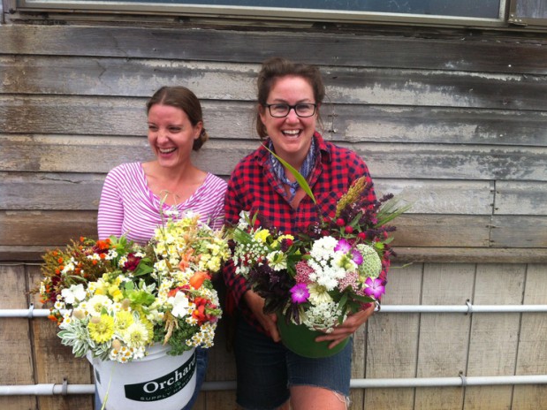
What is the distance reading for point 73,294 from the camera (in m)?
1.46

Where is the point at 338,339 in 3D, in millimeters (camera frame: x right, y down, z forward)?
(218, 456, 1597)

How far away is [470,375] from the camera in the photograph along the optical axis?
260cm

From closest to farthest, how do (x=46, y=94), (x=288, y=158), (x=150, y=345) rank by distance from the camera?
(x=150, y=345) → (x=288, y=158) → (x=46, y=94)

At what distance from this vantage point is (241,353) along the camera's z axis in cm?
205

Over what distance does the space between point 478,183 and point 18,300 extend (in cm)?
238

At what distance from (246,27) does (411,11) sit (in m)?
0.81

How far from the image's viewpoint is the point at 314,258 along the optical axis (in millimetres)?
1425

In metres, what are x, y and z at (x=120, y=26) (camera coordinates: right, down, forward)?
(-0.71, -0.83, 2.20)

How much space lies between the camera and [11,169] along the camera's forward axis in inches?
89.1

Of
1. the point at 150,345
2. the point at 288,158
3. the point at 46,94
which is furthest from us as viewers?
the point at 46,94

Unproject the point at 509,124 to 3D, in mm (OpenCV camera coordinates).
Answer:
(1206, -413, 2415)

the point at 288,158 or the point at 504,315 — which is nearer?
the point at 288,158

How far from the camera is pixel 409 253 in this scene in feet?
7.93

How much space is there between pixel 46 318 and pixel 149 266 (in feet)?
3.47

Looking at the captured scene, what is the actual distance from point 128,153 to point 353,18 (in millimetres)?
1267

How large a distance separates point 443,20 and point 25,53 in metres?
1.99

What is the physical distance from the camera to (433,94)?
2.36 meters

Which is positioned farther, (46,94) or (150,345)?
(46,94)

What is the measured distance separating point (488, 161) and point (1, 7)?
2.47 metres

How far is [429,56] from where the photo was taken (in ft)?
7.67

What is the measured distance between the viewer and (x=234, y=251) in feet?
5.45

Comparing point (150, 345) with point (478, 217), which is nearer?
point (150, 345)
